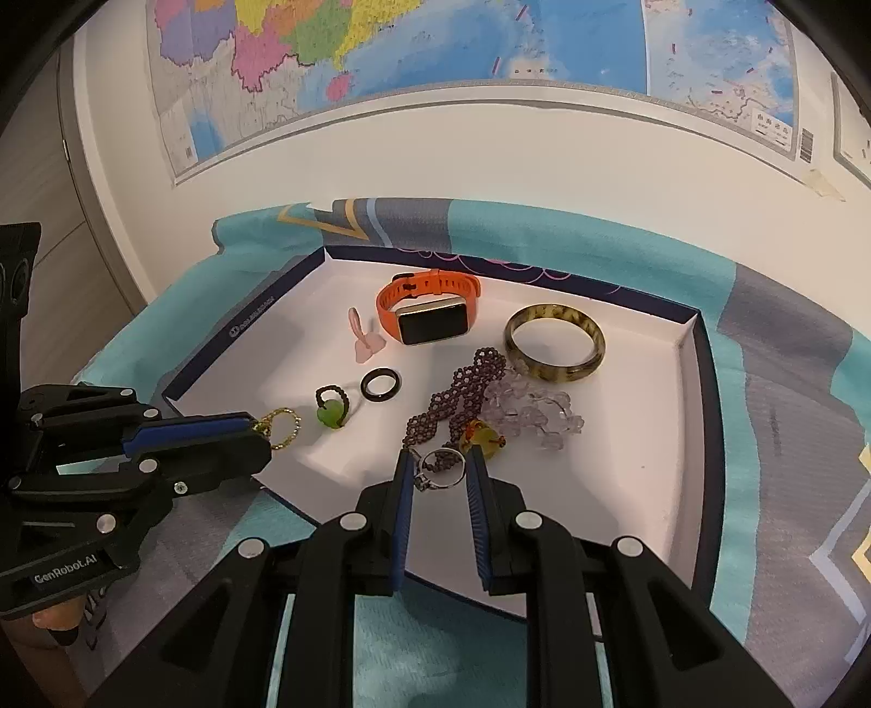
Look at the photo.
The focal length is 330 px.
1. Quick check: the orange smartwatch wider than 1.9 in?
Yes
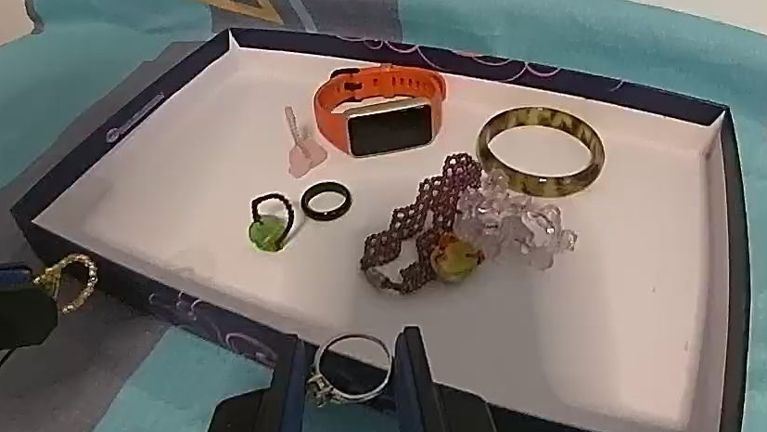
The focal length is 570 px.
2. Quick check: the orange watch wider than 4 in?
No
